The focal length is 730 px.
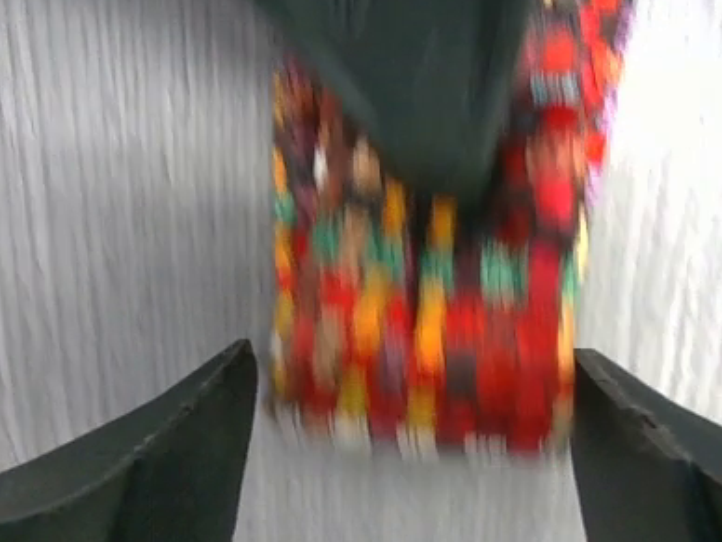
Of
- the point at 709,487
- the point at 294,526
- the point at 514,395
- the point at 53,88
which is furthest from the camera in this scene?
the point at 294,526

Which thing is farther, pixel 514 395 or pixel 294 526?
pixel 294 526

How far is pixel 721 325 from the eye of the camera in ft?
0.489

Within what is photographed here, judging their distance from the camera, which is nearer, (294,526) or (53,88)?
(53,88)

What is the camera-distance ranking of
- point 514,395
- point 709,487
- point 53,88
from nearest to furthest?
point 709,487 → point 514,395 → point 53,88

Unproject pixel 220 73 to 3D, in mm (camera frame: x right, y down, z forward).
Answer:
(-26, -37, 141)

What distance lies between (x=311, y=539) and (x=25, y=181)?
0.097 m

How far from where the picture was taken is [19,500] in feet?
0.250

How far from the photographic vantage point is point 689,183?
0.464ft

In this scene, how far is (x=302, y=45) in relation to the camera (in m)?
0.101

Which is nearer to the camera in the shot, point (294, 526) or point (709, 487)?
point (709, 487)

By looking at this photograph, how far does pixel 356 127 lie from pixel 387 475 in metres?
0.085

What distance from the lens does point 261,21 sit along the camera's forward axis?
0.138 meters

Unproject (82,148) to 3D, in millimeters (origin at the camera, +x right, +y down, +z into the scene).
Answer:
(-53, -24, 147)

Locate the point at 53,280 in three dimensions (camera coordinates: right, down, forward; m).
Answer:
(-0.062, 0.002, 0.154)

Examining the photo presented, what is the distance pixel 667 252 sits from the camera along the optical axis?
0.145m

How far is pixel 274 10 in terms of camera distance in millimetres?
98

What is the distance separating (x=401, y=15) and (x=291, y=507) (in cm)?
11.4

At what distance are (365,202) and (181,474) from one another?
0.050 m

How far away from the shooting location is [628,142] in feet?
0.460

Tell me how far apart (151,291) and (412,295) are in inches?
2.45

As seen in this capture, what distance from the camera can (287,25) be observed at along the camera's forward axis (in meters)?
0.100

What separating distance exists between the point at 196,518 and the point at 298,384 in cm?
2.5
